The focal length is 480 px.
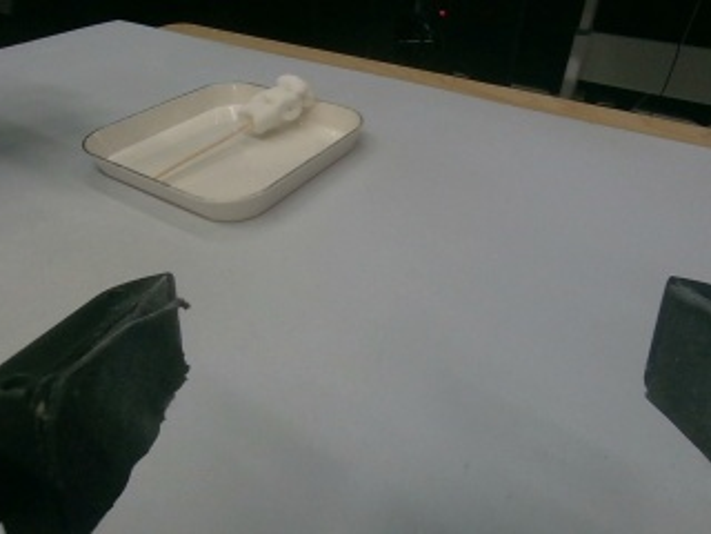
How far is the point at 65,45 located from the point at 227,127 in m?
0.33

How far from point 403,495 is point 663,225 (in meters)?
0.22

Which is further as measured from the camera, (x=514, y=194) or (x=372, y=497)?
(x=514, y=194)

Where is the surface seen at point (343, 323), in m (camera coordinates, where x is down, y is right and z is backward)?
(0.025, -0.005, -0.218)

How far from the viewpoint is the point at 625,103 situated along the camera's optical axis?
1578mm

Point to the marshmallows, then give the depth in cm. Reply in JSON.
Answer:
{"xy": [276, 103], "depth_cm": 36.1}

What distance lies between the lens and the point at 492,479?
6.39 inches

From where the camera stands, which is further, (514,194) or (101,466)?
(514,194)

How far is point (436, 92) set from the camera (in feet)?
1.44

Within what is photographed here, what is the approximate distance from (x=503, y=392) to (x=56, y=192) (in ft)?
0.95

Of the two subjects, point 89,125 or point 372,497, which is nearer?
point 372,497

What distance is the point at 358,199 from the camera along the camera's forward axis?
297 millimetres

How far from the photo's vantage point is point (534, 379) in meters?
0.19

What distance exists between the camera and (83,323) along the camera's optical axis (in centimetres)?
6.6

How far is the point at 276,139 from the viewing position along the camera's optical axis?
359mm

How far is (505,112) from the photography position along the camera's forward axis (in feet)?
1.31

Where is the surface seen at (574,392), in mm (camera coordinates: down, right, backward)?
(49, 86, -188)

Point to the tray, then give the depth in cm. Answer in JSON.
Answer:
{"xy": [236, 167], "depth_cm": 32.5}

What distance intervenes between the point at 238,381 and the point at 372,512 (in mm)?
73
